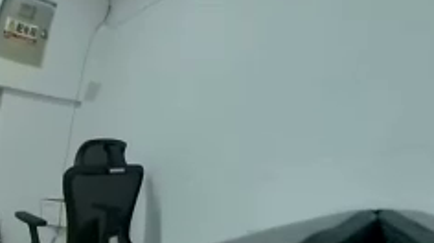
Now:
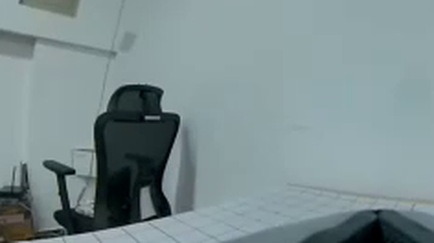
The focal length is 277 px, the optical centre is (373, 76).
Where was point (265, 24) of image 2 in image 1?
[220, 80]
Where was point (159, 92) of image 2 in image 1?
[122, 146]
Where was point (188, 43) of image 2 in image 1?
[150, 95]
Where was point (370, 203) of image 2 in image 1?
out of view
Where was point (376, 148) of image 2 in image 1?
[324, 194]
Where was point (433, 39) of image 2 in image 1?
[369, 91]
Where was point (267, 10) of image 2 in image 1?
[221, 65]
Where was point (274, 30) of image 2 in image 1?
[228, 85]
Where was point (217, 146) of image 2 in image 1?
[181, 196]
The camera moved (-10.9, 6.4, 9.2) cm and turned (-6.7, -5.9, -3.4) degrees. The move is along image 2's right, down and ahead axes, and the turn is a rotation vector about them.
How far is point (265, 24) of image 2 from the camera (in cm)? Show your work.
In image 1: (220, 80)
Lens distortion: too large to triangulate
Estimated depth ≈ 119.3 cm
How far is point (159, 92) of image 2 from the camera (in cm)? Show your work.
In image 1: (122, 146)
Lens distortion: too large to triangulate
Estimated depth ≈ 118.9 cm
